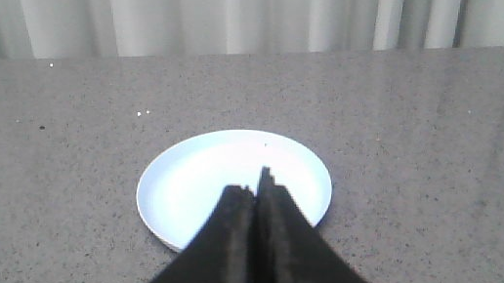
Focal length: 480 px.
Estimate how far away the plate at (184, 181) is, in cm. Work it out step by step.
Actual size ~ 18.5 cm
Opposite edges: (136, 201), (326, 167)
Size in the image = sqrt((326 - 136)**2 + (201 - 167)**2) = 193 px
Depth = focal length * actual size / size in the image = 480 * 18.5 / 193 = 46.0 cm
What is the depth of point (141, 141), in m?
0.559
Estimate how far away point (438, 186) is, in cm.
47.7
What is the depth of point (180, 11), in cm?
75.3
